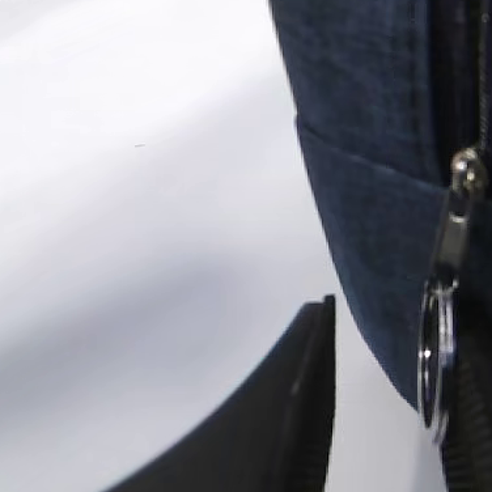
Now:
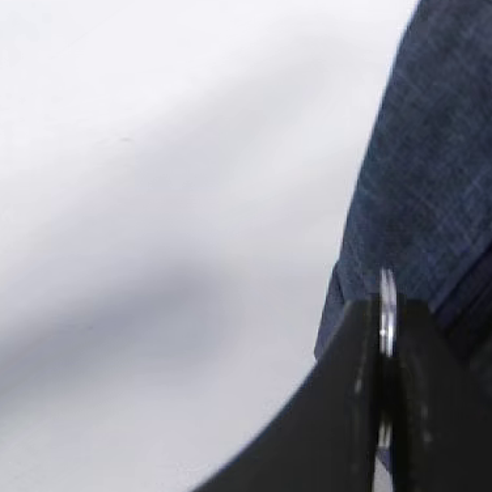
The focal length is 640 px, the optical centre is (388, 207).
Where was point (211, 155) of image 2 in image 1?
[231, 141]
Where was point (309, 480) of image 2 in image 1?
on the gripper
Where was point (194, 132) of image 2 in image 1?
[212, 124]
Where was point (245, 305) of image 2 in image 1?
[270, 285]
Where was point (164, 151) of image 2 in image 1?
[177, 145]
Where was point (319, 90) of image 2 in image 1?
hidden
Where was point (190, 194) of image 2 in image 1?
[205, 181]
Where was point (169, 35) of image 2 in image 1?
[190, 49]
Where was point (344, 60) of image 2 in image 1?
hidden
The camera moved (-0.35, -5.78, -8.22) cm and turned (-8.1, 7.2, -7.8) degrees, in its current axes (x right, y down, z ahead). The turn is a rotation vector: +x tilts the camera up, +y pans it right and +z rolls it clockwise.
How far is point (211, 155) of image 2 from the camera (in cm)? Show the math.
In image 1: (231, 141)
Lens distortion: small
Without the rotation = (231, 141) rotated by (8.1, -7.2, 7.8) degrees = (155, 15)
Shift in y = 15 - 155 = -140 px
Pixels from centre = 15 - 207 = -192 px
Depth = (focal length * move down - pixels from centre * move ahead) / shift = (640 * (-5.78) - (-192) * (-8.22)) / (-140) = (-3699.2 - 1578.24) / (-140) = -5277.44 / (-140) = 37.7 cm
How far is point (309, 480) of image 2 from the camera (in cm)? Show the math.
In image 1: it moves with the camera, so can't triangulate
Depth by eye: about 6.5 cm
